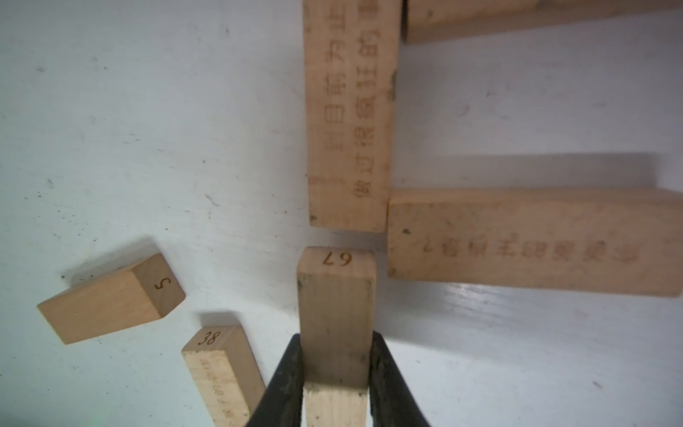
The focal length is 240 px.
[request] How far back from the lens is the crosswise block at (x=532, y=240)?
[reply] Approx. 2.6 inches
[request] What is the distance between the camera and the spot at (x=305, y=172)?
[reply] Approx. 3.3 inches
[request] Estimate the depth separation of the spot at (x=122, y=75) relative to the spot at (x=490, y=67).
[reply] Approx. 0.9 inches
[request] Given the spot at (x=171, y=357) and the engraved block at (x=349, y=110), return the one farther from the camera.
[reply] The spot at (x=171, y=357)
